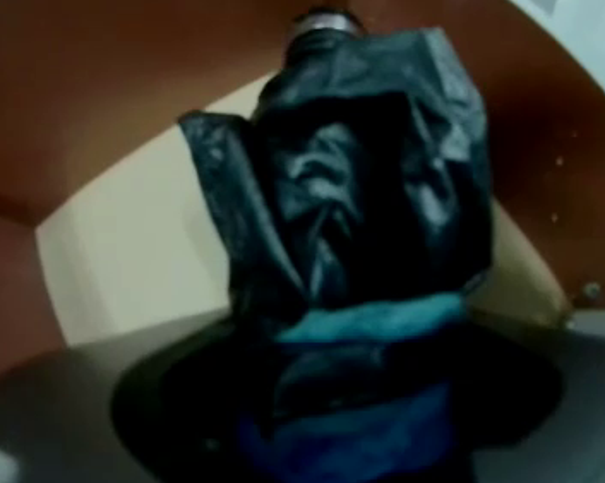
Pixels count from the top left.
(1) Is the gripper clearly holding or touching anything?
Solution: Unclear; dark shapes merge together
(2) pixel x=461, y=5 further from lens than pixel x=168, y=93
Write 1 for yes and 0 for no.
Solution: 0
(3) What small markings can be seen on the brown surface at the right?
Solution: A few small pale spots
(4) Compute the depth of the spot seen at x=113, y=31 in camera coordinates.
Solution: 77 mm.
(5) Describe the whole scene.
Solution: A dark, crumpled object fills the middle of a dim, blurry view, with teal and blue parts lower down. Behind it are reddish-brown surfaces and a plain cream-coloured area. The bottom of the view is mostly dark grey and black.
